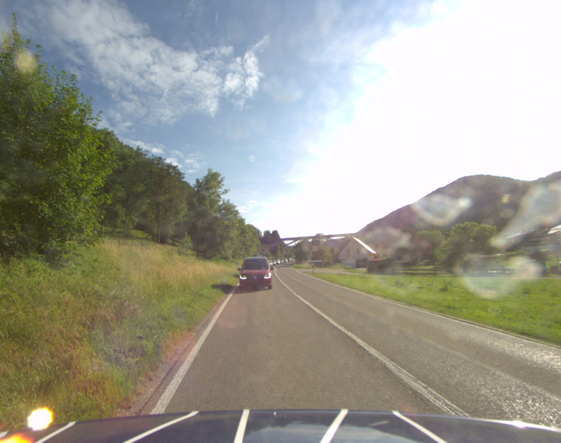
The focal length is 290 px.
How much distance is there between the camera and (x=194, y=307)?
8894mm

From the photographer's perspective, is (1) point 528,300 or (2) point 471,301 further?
(1) point 528,300

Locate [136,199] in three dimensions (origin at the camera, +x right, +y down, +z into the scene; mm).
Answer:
(-27511, -4238, 53445)

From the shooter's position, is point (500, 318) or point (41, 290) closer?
point (41, 290)

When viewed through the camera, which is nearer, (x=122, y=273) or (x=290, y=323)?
(x=290, y=323)

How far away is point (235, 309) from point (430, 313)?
6006 millimetres

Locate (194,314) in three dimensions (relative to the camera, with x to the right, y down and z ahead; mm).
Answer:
(-2535, 2711, 8034)

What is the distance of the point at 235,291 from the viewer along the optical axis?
15454mm

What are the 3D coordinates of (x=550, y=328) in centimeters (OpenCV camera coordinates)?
(669, 270, 778)

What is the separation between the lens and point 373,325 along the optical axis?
7.01 meters

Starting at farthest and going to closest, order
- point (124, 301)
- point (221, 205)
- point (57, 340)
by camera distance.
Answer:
point (221, 205)
point (124, 301)
point (57, 340)

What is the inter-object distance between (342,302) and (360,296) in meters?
1.99

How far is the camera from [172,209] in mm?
60387

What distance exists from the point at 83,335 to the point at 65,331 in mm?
903

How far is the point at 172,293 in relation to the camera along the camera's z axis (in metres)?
11.5

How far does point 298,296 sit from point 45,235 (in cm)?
983

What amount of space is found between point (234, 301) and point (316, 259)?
60953 millimetres

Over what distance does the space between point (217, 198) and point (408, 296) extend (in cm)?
3188

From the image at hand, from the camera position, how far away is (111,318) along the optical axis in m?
5.75

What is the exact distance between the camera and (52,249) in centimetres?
929

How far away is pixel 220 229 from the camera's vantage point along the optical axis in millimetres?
38260

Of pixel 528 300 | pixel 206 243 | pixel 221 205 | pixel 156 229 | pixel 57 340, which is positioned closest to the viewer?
pixel 57 340

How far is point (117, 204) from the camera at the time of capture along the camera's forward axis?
189 feet
